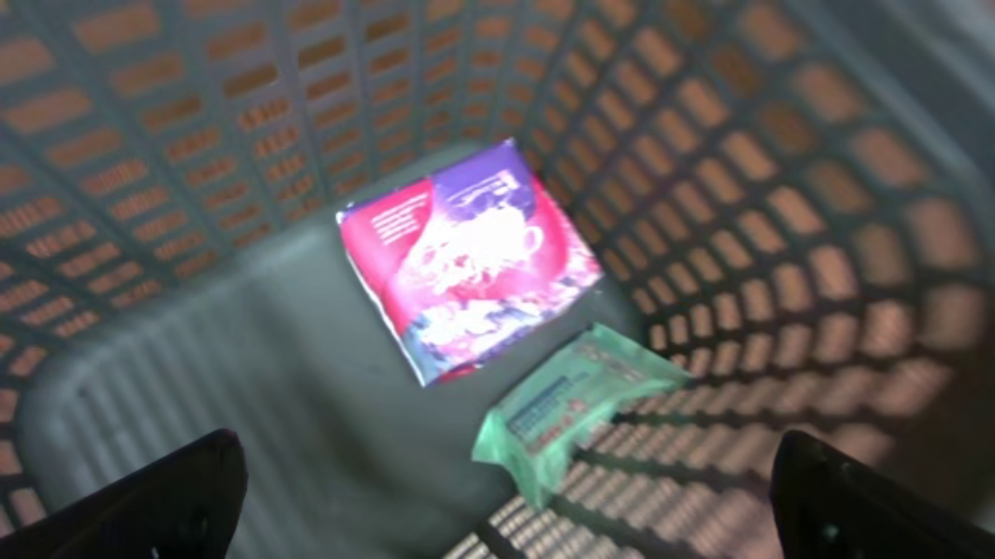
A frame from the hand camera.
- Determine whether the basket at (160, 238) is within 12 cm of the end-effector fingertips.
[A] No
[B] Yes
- A
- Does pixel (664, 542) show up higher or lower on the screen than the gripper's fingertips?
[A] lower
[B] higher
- A
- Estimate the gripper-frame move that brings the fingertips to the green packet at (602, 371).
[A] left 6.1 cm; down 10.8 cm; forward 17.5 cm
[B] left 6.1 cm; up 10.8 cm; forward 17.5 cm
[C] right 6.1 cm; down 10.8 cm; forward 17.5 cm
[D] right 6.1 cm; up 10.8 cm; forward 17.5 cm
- C
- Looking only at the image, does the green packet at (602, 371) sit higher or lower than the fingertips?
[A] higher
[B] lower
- A
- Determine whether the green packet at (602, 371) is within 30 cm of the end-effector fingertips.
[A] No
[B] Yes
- B
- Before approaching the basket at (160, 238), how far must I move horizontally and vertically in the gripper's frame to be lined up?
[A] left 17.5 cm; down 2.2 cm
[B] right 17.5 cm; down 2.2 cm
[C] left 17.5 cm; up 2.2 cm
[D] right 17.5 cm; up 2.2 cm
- A
